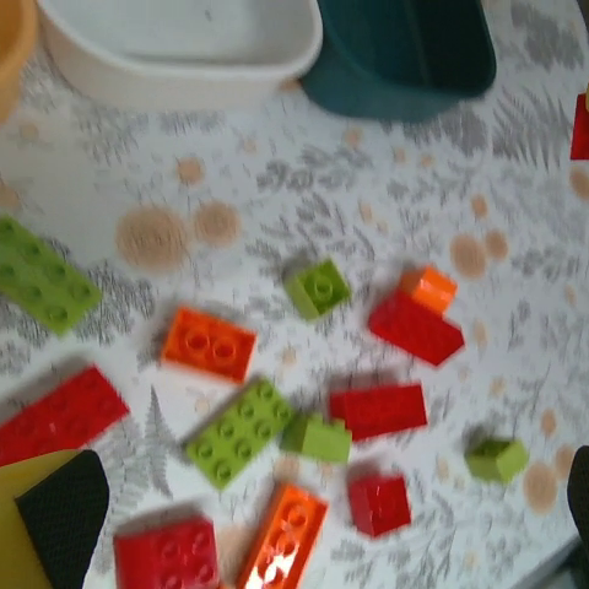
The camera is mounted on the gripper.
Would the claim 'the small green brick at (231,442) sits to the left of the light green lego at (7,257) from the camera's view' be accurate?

no

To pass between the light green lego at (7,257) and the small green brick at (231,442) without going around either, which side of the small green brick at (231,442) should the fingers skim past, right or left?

left

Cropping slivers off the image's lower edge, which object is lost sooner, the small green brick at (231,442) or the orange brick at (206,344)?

the small green brick

